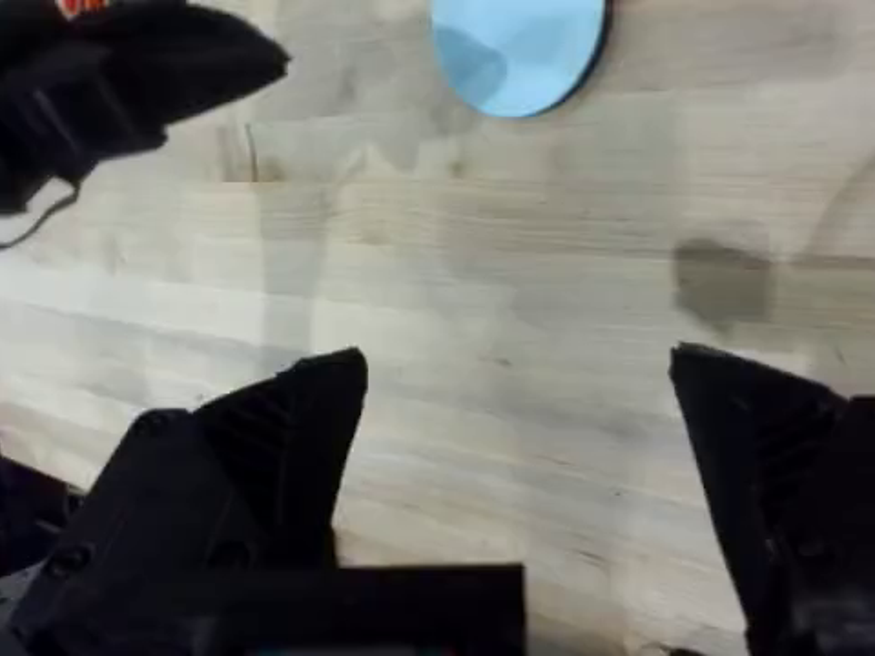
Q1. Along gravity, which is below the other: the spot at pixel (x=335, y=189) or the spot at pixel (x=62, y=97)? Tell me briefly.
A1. The one that's lower is the spot at pixel (x=335, y=189).

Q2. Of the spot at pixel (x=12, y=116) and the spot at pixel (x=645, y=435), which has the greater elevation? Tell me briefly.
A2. The one that's higher is the spot at pixel (x=12, y=116).

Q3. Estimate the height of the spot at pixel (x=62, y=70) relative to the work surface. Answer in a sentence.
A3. The spot at pixel (x=62, y=70) is 22.6 cm above the work surface.

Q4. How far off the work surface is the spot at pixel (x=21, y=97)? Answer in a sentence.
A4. Relative to the work surface, the height of the spot at pixel (x=21, y=97) is 23.4 cm.

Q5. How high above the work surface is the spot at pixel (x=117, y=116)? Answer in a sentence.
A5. The spot at pixel (x=117, y=116) is 21.3 cm above the work surface.

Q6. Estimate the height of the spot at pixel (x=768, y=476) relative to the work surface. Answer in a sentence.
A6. Relative to the work surface, the height of the spot at pixel (x=768, y=476) is 21.0 cm.

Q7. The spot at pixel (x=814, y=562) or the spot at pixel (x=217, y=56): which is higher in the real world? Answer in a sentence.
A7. Of the spot at pixel (x=814, y=562) and the spot at pixel (x=217, y=56), the spot at pixel (x=814, y=562) is higher.

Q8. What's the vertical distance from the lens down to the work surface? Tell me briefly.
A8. The camera is 36.1 cm above the work surface.

